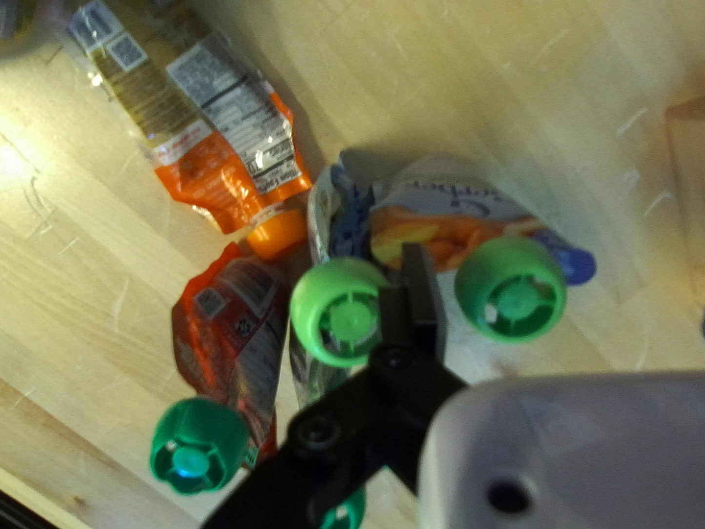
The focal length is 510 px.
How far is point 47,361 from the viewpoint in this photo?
12.63 inches

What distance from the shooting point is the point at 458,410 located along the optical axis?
8.8 centimetres

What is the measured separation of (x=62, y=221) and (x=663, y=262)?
0.352m

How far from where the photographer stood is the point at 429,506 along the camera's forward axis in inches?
3.04

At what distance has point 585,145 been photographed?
0.283m

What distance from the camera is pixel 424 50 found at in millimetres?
265

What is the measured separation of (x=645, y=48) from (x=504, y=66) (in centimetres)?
7.5

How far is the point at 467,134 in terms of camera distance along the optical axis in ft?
0.917

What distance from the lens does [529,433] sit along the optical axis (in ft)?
0.265

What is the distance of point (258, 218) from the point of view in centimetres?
27.5

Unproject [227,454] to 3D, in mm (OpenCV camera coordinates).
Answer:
(-40, 61, 166)

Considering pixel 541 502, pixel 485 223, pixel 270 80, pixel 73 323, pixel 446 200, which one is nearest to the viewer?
pixel 541 502

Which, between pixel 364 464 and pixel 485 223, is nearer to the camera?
pixel 364 464

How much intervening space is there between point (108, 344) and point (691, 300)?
1.186 ft

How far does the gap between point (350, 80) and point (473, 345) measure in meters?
0.176

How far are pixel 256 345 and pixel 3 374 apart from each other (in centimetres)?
19.6

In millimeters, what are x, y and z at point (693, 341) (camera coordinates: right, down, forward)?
(220, 50, 326)

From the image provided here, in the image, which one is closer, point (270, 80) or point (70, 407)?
point (270, 80)

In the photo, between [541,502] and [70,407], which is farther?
[70,407]

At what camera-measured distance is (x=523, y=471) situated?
7.5cm

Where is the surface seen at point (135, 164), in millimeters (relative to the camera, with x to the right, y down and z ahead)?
(-118, -55, 282)

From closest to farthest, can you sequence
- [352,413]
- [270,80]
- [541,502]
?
[541,502]
[352,413]
[270,80]

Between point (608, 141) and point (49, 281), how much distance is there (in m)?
0.330
